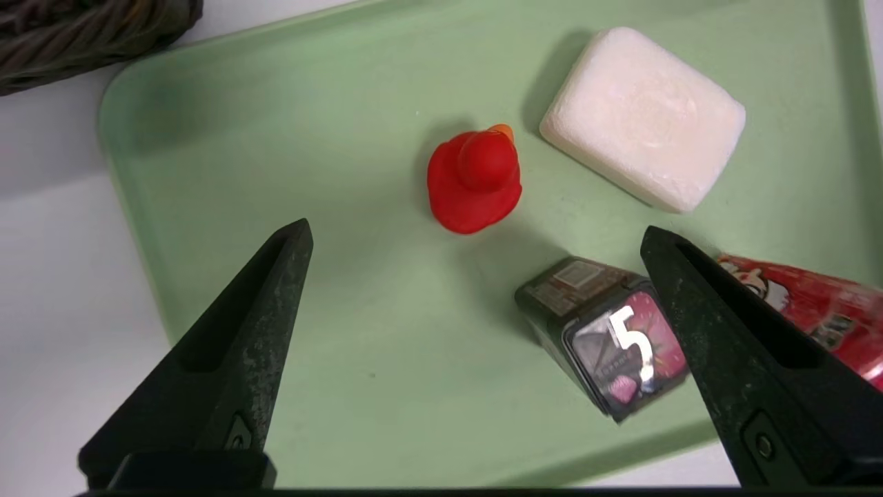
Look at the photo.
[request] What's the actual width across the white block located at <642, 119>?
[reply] 0.087 m
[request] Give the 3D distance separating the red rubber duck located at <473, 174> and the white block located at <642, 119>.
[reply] 0.086 m
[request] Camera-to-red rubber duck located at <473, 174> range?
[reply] 0.193 m
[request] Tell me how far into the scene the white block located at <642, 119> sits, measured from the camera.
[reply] 0.206 m
